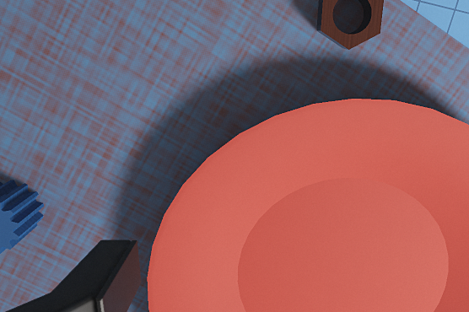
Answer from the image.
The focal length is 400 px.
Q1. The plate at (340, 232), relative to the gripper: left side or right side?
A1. Right

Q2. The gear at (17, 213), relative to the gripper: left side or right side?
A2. Left

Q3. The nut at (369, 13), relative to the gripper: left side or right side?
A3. Right

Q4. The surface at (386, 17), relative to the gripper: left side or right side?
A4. Right

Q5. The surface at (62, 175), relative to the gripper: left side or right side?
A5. Left

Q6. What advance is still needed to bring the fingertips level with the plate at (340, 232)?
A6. Approx. 4.0 inches

